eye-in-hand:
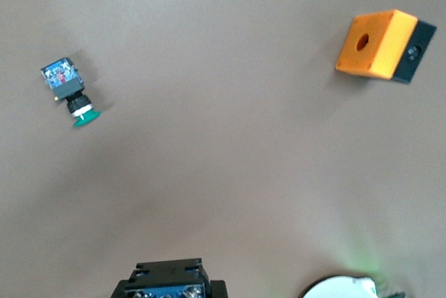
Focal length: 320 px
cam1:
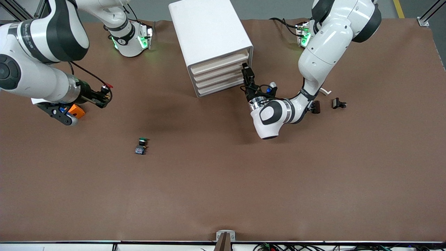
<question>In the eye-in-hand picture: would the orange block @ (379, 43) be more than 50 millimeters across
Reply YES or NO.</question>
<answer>YES</answer>
